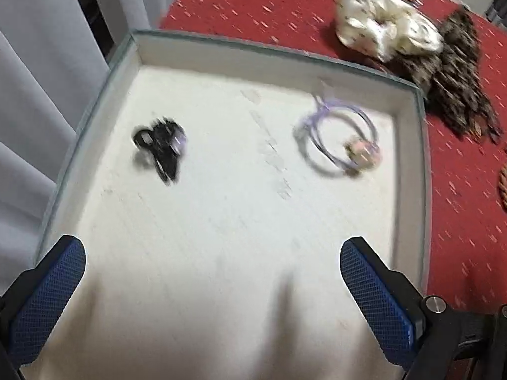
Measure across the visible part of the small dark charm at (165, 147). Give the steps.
Physical size: about 2.4 cm
Opposite edges: (152, 158), (184, 134)
Size in the image = sqrt((184 - 152)^2 + (158 - 134)^2) = 40 px
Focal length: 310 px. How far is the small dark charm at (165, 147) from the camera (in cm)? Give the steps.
Distance from the camera = focal length * physical size / size in the image = 310 * 2.4 / 40 = 18.6 cm
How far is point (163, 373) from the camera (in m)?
0.141
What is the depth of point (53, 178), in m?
0.409
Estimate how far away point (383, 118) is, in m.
0.204
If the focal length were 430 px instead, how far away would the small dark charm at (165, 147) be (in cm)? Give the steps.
Distance from the camera = focal length * physical size / size in the image = 430 * 2.4 / 40 = 25.8 cm
